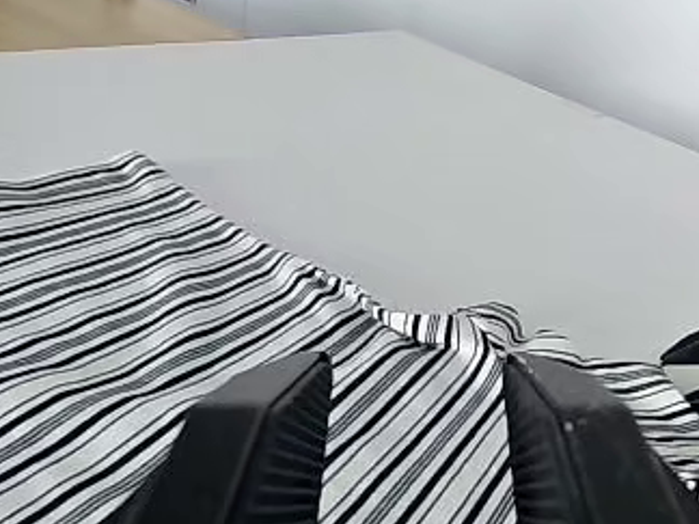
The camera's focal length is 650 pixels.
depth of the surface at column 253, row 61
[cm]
66.0 cm.

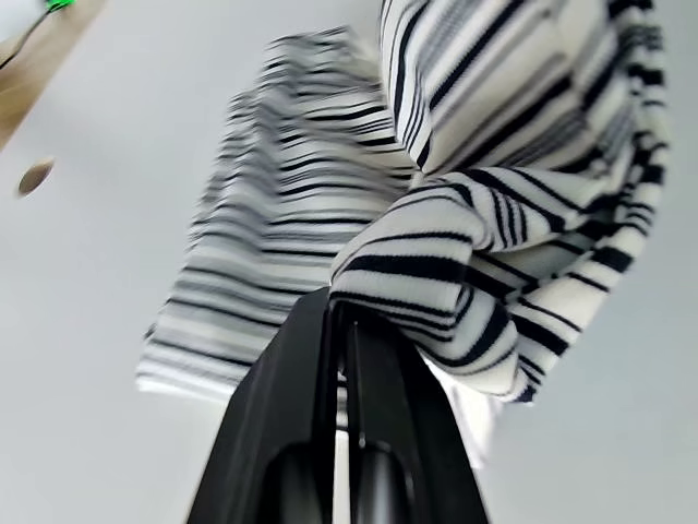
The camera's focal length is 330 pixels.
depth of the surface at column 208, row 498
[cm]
4.7 cm.

